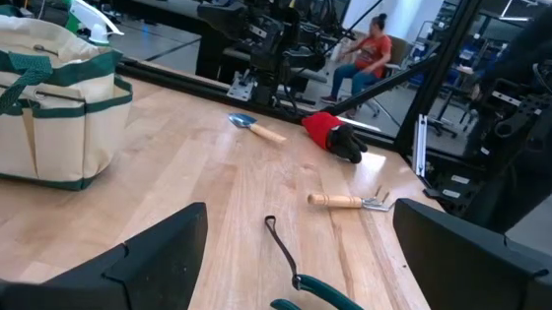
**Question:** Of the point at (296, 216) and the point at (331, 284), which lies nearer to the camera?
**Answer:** The point at (331, 284)

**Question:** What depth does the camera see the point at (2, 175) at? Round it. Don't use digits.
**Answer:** Thirty-one centimetres

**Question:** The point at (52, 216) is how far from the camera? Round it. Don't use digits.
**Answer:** Thirty centimetres

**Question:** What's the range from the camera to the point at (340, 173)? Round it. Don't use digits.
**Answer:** Fifty-eight centimetres

